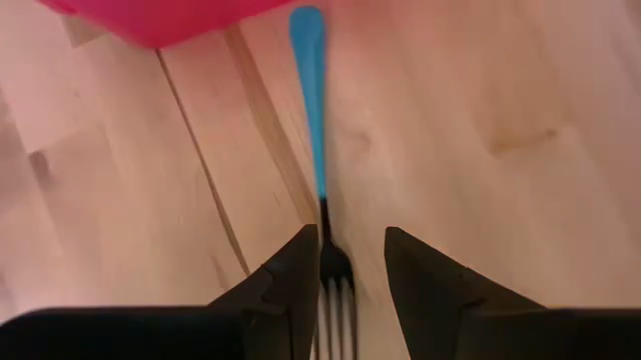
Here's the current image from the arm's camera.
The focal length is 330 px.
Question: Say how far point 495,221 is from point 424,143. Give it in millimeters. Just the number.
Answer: 53

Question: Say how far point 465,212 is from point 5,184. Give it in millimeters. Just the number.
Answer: 245

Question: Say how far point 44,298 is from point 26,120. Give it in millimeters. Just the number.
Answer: 97

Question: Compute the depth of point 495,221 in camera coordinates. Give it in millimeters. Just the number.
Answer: 162

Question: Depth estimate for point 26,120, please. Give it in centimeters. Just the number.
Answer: 17.7

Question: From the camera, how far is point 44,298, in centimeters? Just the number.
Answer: 16.9

